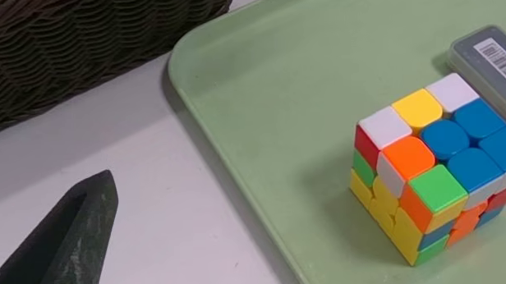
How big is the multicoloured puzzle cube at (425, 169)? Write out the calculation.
Real size ≈ 7.3 cm
Edge pixels: (370, 213), (497, 114)
Apparent size = sqrt((497 - 370)^2 + (213 - 114)^2) = 161 px
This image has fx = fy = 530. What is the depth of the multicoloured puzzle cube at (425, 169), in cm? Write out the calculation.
Distance from the camera = focal length * real size / apparent size = 530 * 7.3 / 161 = 24.0 cm
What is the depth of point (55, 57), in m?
0.286
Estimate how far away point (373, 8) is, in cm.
34.4
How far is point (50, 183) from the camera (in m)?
0.300
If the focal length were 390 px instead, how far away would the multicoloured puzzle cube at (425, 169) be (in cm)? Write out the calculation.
Distance from the camera = focal length * real size / apparent size = 390 * 7.3 / 161 = 17.7 cm
